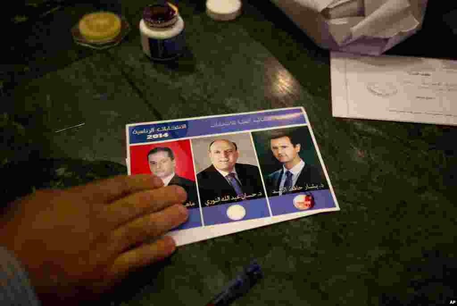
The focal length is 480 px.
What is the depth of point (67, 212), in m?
0.396
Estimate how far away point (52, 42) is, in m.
0.571
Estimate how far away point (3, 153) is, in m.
0.476
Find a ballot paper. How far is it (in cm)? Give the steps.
Position in the image: (248, 162)
Edges: (127, 157), (328, 178)
Size in pixels = √((328 − 127)² + (178 − 157)²) = 202 px
Actual size ≈ 20.3 cm
Distance from the camera = focal length × actual size ÷ size in pixels = 480 × 20.3 ÷ 202 = 48.2 cm
